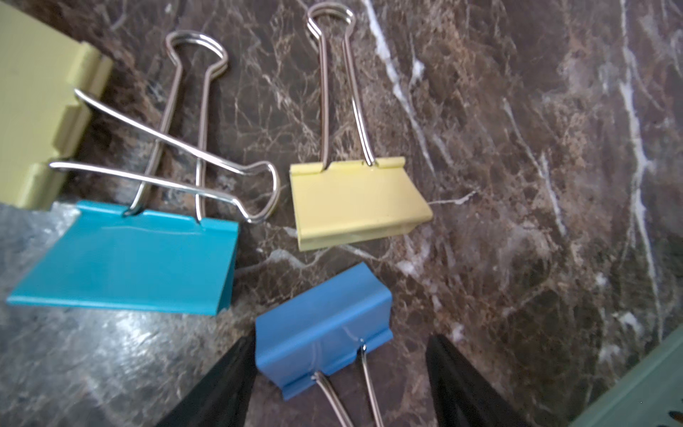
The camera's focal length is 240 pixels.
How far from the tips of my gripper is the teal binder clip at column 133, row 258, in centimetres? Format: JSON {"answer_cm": 7.8}
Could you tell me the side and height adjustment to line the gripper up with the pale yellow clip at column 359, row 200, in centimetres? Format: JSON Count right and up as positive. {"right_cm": 0.7, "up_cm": 5.1}
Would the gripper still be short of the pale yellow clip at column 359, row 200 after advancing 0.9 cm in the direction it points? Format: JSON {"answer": true}
